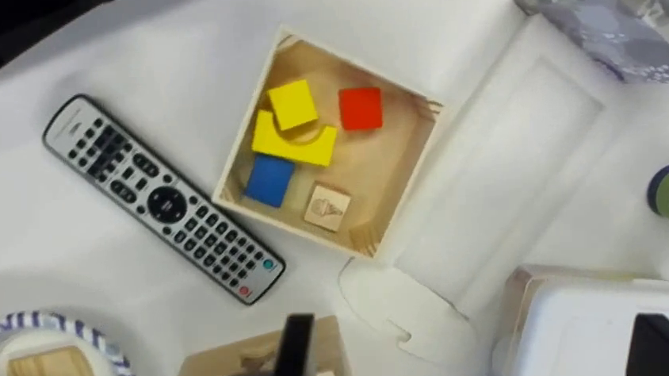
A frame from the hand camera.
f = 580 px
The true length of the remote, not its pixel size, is 21 centimetres.
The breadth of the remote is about 5 centimetres.
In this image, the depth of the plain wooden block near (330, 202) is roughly 47 centimetres.
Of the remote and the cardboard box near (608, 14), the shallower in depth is the cardboard box.
